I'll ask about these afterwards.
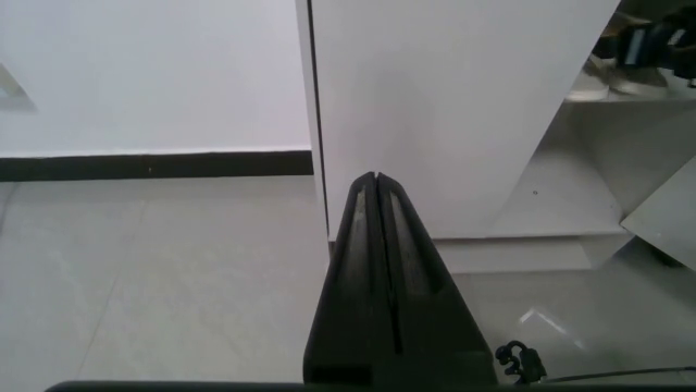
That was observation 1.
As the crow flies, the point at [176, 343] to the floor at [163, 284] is 4.2 inches.
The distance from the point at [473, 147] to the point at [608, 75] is 6.9 inches.
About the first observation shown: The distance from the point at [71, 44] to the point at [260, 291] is 18.8 inches.
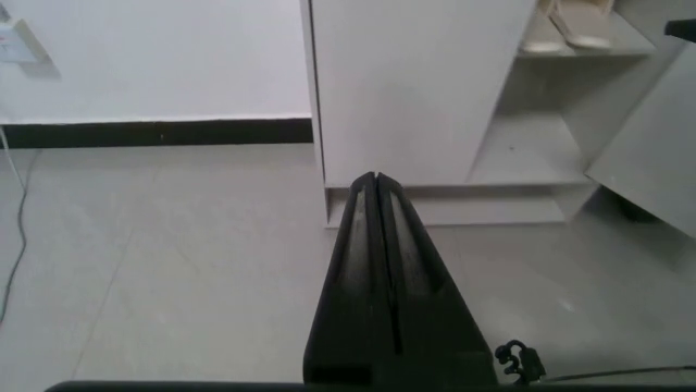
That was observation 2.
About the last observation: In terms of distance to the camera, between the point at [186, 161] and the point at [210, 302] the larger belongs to the point at [186, 161].
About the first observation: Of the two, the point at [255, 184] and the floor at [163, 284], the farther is the point at [255, 184].
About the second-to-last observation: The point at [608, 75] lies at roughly 15.2 inches from the camera.
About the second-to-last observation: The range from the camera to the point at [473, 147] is 14.6 inches.
